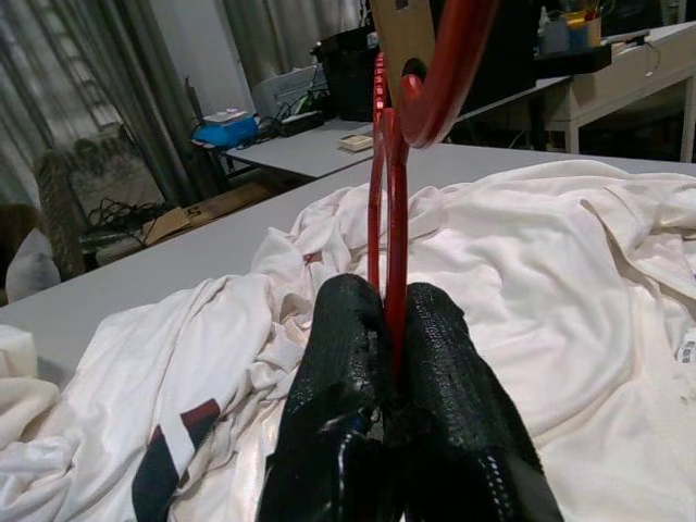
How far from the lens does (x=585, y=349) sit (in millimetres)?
257

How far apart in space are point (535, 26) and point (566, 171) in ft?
2.394

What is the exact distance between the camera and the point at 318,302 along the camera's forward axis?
3.38 inches

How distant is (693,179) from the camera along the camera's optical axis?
0.351m

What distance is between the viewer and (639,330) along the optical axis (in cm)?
25.9

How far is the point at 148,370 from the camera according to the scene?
1.013 feet

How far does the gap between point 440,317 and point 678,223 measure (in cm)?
32.6

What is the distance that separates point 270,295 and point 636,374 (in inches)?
9.83

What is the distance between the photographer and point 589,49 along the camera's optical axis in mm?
965

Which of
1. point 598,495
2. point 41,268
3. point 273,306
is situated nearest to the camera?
point 598,495

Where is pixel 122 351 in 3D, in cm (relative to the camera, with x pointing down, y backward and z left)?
(7.3, -35.1, 17.8)

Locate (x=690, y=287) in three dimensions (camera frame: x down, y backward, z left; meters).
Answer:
(0.017, -0.273, -0.213)

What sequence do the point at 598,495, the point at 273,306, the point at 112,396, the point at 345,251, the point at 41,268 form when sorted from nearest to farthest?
the point at 598,495
the point at 112,396
the point at 273,306
the point at 345,251
the point at 41,268

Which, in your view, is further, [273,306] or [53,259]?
[53,259]

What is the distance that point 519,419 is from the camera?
0.208ft

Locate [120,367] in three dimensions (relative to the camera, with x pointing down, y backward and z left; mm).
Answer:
(79, -325, 167)

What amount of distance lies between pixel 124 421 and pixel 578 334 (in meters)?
0.283

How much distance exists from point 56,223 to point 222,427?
47.69 inches

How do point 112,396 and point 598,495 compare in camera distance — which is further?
point 112,396

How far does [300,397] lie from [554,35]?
1.234 m

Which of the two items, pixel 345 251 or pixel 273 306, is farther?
pixel 345 251

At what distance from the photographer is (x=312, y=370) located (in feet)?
0.221

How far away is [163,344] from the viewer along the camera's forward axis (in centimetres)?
33.1
